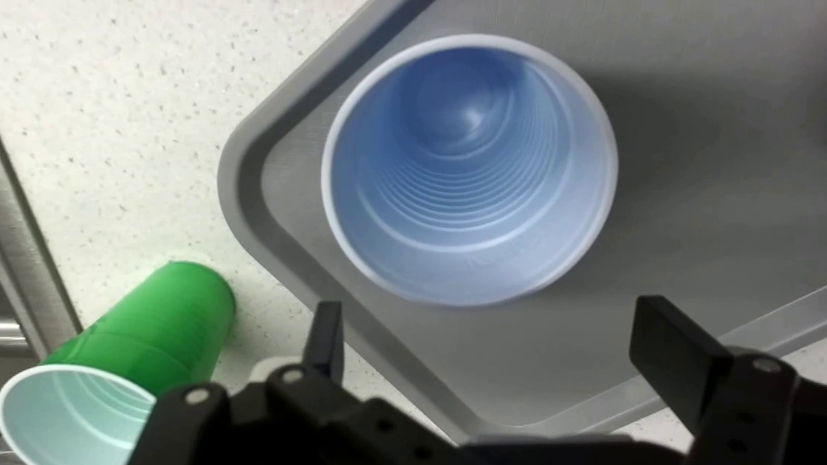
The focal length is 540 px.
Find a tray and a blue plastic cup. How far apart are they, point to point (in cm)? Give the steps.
Tray: at (718, 74), depth ≈ 25.8 cm
Blue plastic cup: at (472, 152), depth ≈ 28.2 cm
Difference in the image plane ≈ 11.9 cm
Depth difference = 28.2 − 25.8 = 2.4 cm
Total distance = √(difference in the image plane² + depth difference²) = √(11.9² + 2.4²) = 12.1 cm
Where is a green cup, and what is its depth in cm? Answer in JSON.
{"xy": [74, 403], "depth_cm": 29.4}
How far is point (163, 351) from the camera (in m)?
0.26
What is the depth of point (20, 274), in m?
0.35
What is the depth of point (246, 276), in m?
0.34
